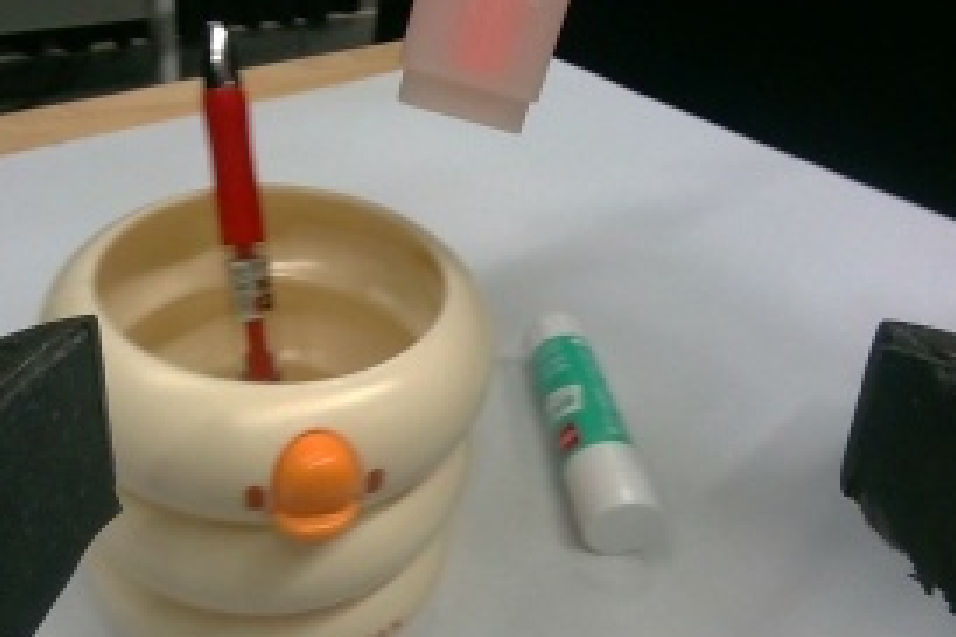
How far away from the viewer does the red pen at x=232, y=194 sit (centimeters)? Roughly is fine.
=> 19 centimeters
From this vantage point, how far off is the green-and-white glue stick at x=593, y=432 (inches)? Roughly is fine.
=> 10 inches
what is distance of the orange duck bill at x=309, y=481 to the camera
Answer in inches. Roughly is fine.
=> 5 inches
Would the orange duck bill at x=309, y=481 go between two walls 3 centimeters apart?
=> yep
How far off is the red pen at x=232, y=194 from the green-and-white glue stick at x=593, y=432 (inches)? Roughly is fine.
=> 6 inches
